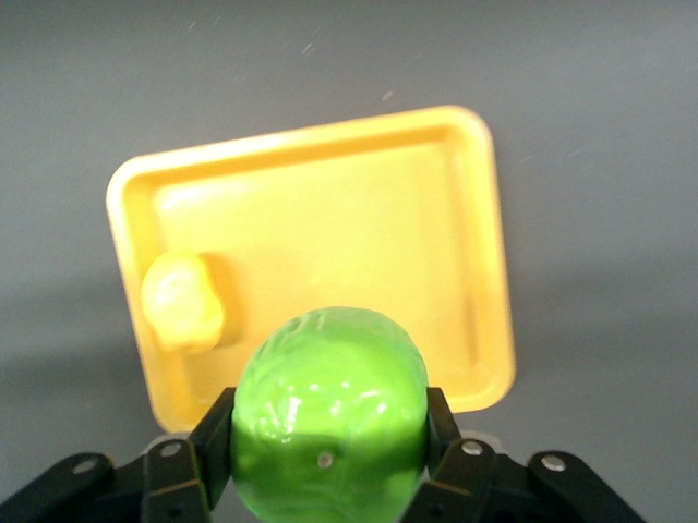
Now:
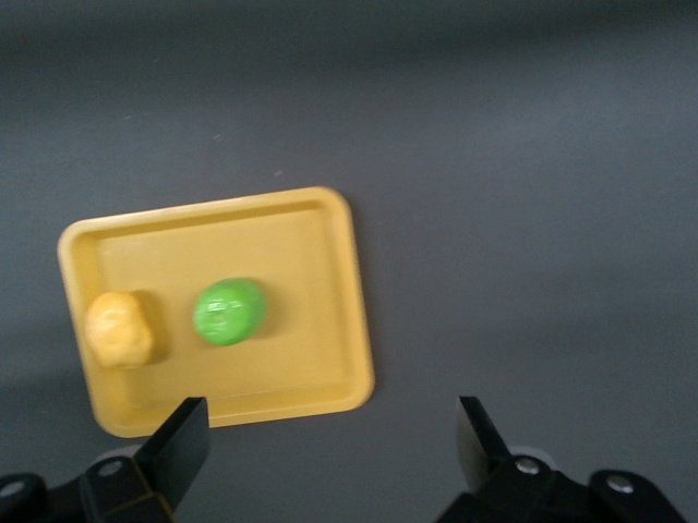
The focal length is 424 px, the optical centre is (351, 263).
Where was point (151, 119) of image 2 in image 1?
[223, 25]
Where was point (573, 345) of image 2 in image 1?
out of view
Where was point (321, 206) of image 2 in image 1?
[450, 136]
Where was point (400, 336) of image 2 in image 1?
[547, 313]
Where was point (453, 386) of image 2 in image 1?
[615, 380]
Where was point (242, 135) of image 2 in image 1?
[343, 43]
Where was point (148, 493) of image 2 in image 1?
on the gripper
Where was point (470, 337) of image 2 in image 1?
[642, 315]
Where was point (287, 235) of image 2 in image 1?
[400, 178]
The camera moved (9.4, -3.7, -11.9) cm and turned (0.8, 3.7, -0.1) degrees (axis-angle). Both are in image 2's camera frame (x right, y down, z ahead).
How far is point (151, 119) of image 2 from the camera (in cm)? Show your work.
Same point in image 1: (223, 25)
Lens distortion: small
Without the rotation = (223, 25) rotated by (-0.8, -3.7, 0.1) degrees = (194, 27)
Shift in y = 27 - 119 = -92 px
Pixels from centre = 27 - 263 = -236 px
Depth = (focal length × move down - pixels from centre × move ahead) / shift = (424 × (-3.7) - (-236) × (-11.9)) / (-92) = (-1568.8 - 2808.4) / (-92) = -4377.2 / (-92) = 47.6 cm
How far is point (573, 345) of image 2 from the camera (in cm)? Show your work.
Same point in image 1: out of view, so can't triangulate
Estimated depth ≈ 51.8 cm
